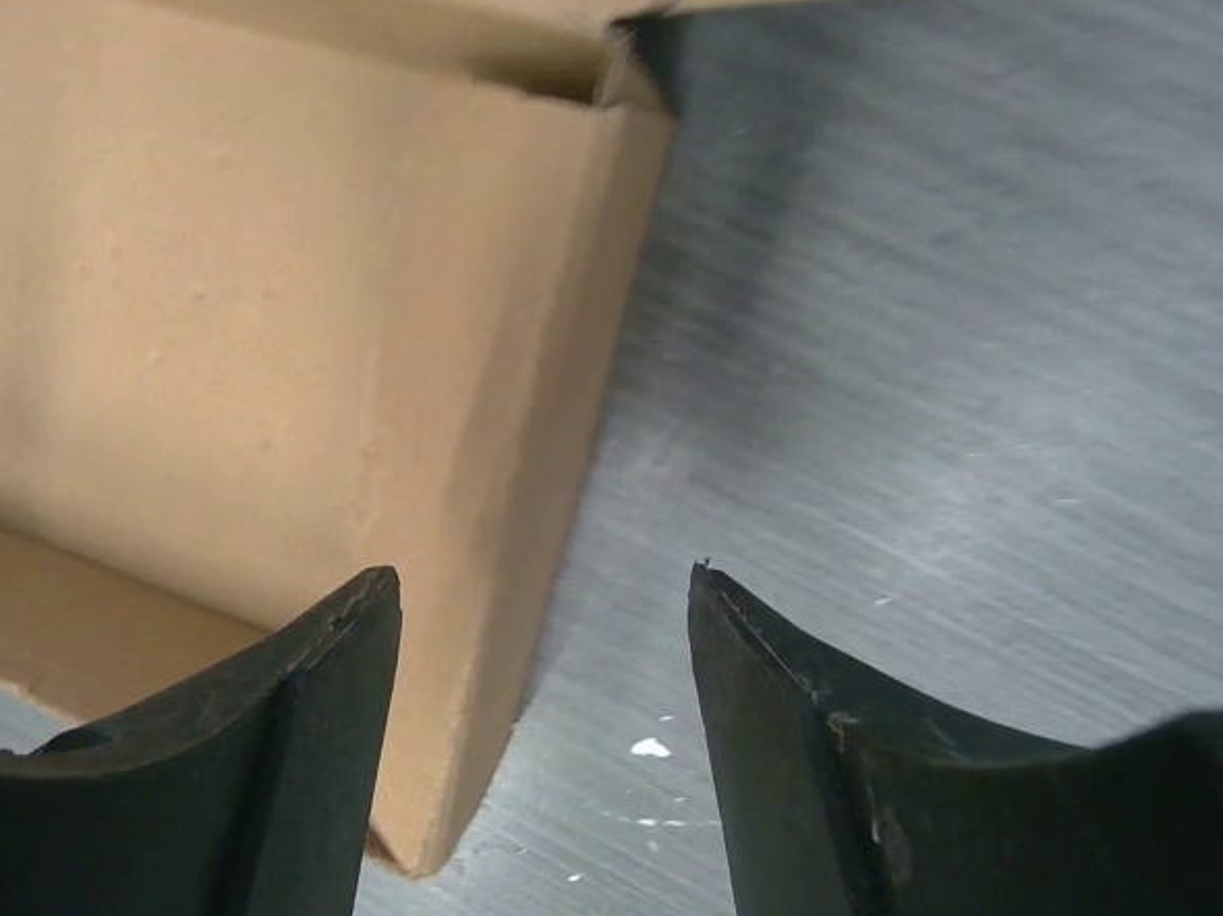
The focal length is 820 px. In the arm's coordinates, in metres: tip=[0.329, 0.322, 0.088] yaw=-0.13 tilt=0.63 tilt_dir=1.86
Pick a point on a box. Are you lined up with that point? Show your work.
Box: at (266, 253)
Where the gripper would land, going straight down: (617, 471)
Offset right in the image ≈ -0.099 m
Offset up in the image ≈ 0.055 m
Image right, in the arm's axes = (cos(yaw), sin(yaw)) = (cos(-0.13), sin(-0.13)) = (0.992, -0.130)
Image up, in the arm's axes = (-sin(yaw), cos(yaw)) = (0.130, 0.992)
Move = offset right * image right + offset up * image up = -0.099 * (0.992, -0.130) + 0.055 * (0.130, 0.992) = (-0.091, 0.067) m
Target = tip + move = (0.329, 0.322) + (-0.091, 0.067) = (0.238, 0.389) m
Length of the move = sqrt((-0.091)^2 + 0.067^2) = 0.113 m
Lined up (within 0.02 m)? 0.113 >= 0.02, so no
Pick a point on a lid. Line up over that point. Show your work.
Lid: at (593, 7)
Where the gripper would land, going straight down: (617, 471)
Offset right in the image ≈ 0.006 m (measured in the arm's xy plane; from this camera angle, the point appears left of the landing spot)
Offset up in the image ≈ 0.097 m
Image right, in the arm's axes = (cos(yaw), sin(yaw)) = (cos(-0.13), sin(-0.13)) = (0.992, -0.130)
Image up, in the arm's axes = (-sin(yaw), cos(yaw)) = (0.130, 0.992)
Move = offset right * image right + offset up * image up = 0.006 * (0.992, -0.130) + 0.097 * (0.130, 0.992) = (0.019, 0.095) m
Target = tip + move = (0.329, 0.322) + (0.019, 0.095) = (0.348, 0.417) m
Length of the move = sqrt(0.019^2 + 0.095^2) = 0.097 m
Lined up before the move (within 0.02 m)? 0.097 >= 0.02, so no
